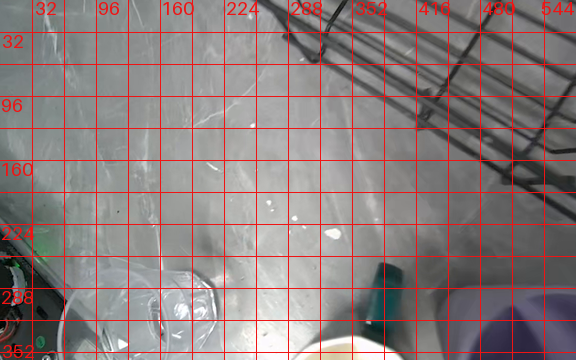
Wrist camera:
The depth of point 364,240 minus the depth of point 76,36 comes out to -0.102 m.
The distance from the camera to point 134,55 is 0.368 m.
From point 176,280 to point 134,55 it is 0.224 m.
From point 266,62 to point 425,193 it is 0.182 m.
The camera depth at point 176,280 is 0.302 m.
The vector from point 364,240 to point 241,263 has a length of 0.109 m.
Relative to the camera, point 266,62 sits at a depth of 0.332 m.
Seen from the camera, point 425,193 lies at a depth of 0.282 m.
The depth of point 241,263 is 0.307 m.
